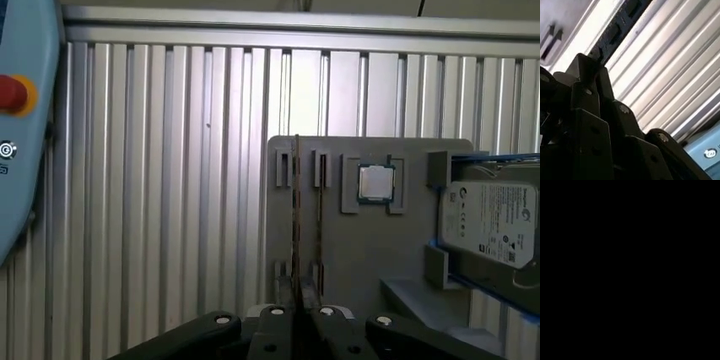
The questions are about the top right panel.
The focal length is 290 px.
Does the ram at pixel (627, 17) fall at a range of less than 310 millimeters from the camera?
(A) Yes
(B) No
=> (A)
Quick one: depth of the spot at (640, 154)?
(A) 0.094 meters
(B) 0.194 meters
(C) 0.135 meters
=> (A)
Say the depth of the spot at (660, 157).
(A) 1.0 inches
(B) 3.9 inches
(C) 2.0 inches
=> (B)
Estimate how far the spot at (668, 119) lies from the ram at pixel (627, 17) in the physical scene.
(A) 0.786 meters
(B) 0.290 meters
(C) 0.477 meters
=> (B)
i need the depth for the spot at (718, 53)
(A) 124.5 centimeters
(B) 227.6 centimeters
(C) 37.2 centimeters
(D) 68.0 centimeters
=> (C)
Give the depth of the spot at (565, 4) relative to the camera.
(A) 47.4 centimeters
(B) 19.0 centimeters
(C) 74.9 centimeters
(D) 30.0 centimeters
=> (D)
